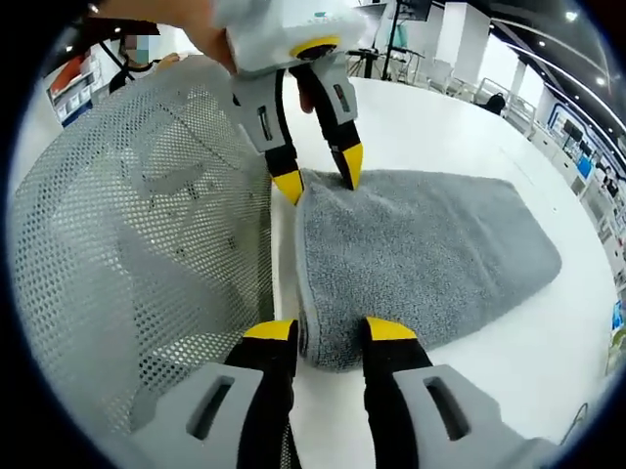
Please estimate how far pixel [386, 174] lies from pixel [351, 111]. (Unit: meters) Just the number. 0.081
What's the range from the camera to pixel [440, 92], in meters? Just the number. 2.268
Between pixel [386, 174] and pixel [365, 65], which is at greater depth? pixel [365, 65]
So how far away from us is pixel [351, 111] in this picture, in meters? Just the number. 0.152
